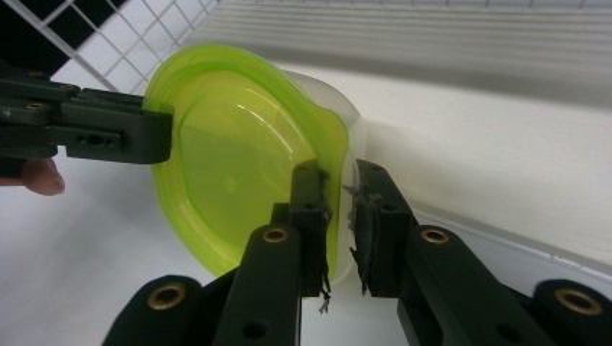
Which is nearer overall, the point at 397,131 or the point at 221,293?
the point at 221,293

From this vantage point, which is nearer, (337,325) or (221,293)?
(221,293)

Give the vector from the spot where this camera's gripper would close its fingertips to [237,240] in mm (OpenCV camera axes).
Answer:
(-40, 25, 32)

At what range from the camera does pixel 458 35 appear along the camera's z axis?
0.209 metres

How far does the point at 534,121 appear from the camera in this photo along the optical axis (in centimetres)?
16.3

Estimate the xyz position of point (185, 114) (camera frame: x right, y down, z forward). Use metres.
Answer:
(-0.053, -0.026, 0.138)

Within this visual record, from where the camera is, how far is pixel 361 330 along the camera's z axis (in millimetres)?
152

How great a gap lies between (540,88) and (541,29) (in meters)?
0.048

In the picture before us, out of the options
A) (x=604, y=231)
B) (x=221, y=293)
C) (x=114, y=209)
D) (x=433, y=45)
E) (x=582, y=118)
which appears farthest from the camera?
(x=114, y=209)

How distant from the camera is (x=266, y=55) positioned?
263 mm

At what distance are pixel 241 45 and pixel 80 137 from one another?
193 millimetres

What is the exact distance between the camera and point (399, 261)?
0.079 meters

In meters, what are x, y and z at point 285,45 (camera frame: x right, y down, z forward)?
(-0.017, -0.107, 0.262)

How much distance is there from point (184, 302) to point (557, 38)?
23.7 centimetres

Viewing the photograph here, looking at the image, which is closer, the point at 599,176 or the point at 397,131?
the point at 599,176

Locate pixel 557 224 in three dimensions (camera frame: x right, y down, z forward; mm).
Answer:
(111, 23, 136)

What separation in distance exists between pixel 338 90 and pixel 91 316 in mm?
222

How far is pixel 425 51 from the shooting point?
0.211 meters

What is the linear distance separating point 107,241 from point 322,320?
6.83 inches

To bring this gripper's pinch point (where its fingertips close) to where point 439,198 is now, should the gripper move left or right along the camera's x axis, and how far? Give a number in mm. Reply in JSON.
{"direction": "right", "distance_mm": 59}

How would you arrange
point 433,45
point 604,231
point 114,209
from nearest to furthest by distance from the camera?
point 604,231 < point 433,45 < point 114,209

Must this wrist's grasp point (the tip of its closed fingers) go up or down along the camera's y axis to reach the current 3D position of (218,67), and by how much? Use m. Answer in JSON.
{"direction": "up", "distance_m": 0.046}

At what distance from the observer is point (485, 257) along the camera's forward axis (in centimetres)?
15.2

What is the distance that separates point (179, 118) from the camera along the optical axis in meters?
0.140

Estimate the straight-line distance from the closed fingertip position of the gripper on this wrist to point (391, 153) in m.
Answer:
0.081

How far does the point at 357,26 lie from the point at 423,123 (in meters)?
0.110

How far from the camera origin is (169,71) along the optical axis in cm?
12.5
